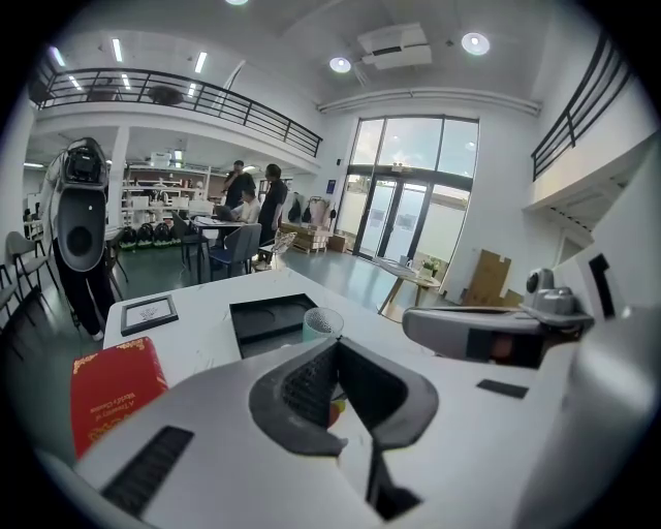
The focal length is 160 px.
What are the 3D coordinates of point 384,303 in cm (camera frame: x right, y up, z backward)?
(48.3, -36.4, -135.7)

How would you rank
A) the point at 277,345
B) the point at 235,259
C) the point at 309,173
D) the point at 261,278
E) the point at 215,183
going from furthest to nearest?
the point at 309,173 → the point at 215,183 → the point at 235,259 → the point at 261,278 → the point at 277,345

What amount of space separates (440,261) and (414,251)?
66.9 cm

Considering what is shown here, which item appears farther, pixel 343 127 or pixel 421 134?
pixel 343 127

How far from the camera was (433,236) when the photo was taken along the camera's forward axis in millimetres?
3323

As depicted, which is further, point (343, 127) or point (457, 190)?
point (343, 127)

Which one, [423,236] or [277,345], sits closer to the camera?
[277,345]

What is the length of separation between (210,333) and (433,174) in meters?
4.590

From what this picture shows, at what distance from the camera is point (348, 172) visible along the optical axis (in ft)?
14.364

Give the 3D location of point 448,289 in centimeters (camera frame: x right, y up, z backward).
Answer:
(260.2, -58.8, -297.1)

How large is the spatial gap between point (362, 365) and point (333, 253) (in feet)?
13.542

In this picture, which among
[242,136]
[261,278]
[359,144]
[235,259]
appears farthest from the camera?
[359,144]

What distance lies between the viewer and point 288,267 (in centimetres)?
268.1

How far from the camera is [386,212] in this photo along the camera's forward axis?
3.880 m

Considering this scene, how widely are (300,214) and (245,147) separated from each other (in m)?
2.513

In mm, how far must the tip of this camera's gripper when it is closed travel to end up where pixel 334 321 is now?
200

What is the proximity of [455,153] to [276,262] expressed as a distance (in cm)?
473.4

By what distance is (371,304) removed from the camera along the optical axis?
2110mm

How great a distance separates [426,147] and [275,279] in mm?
4714

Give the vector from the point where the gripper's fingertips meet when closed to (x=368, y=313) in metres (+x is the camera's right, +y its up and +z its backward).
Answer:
(0.119, -0.121, -0.410)

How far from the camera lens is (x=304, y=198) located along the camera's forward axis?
5083 millimetres

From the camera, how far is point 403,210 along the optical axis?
366.1 centimetres

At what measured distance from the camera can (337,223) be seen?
15.473ft

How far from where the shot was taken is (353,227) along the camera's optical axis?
4.444 meters

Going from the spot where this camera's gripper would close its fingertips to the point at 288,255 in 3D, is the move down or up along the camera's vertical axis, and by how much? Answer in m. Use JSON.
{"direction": "up", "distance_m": 0.218}

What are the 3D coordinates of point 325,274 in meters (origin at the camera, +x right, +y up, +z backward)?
(-0.104, -0.195, -2.772)

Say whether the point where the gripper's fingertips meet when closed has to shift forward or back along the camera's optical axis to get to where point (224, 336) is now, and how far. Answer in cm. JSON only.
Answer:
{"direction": "forward", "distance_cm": 18.2}
